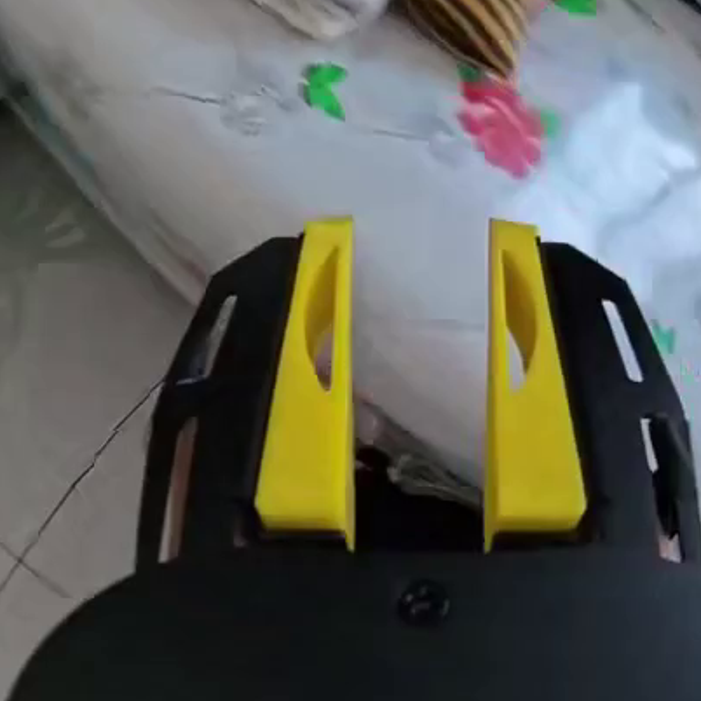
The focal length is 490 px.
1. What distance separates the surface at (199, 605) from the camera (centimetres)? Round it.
Approximately 6 centimetres.
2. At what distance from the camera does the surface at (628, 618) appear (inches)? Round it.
Approximately 2 inches.
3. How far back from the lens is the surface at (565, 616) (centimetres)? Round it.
Approximately 5 centimetres.
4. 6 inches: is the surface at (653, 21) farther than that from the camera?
Yep.
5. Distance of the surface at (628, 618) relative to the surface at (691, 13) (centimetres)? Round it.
Approximately 75 centimetres.
